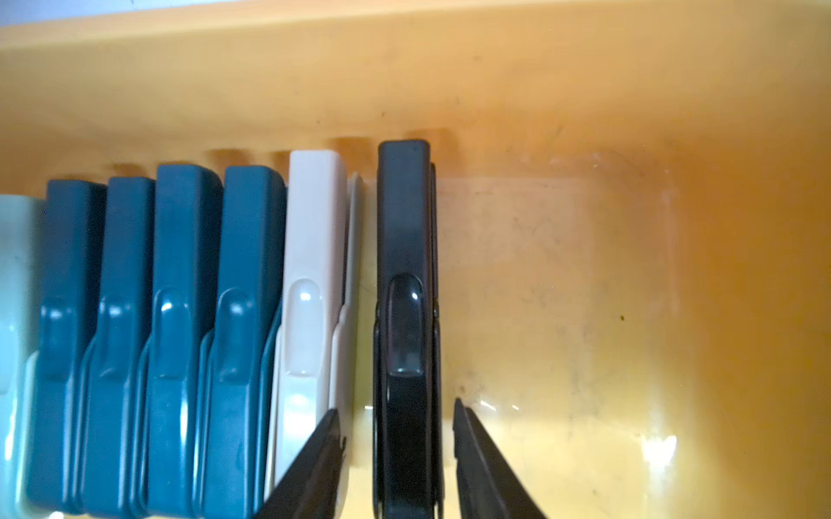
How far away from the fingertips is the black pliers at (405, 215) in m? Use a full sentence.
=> Measured at the fingertips, my distance to the black pliers at (405, 215) is 0.068m.
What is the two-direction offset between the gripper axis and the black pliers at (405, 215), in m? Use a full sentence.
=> Aligning the claw with the black pliers at (405, 215) in the tool frame takes 0.005m to the left and 0.052m up.
